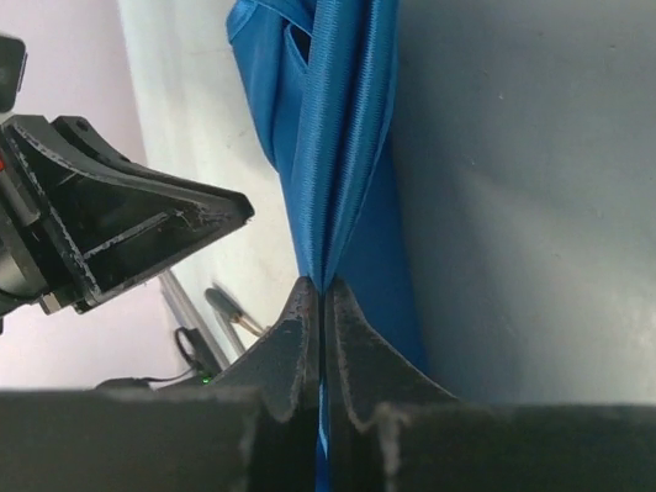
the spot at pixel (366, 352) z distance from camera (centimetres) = 9.3
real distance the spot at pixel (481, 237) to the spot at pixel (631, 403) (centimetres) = 6.1
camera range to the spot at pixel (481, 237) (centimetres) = 16.7
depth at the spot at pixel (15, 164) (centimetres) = 25.5
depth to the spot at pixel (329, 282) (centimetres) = 13.4
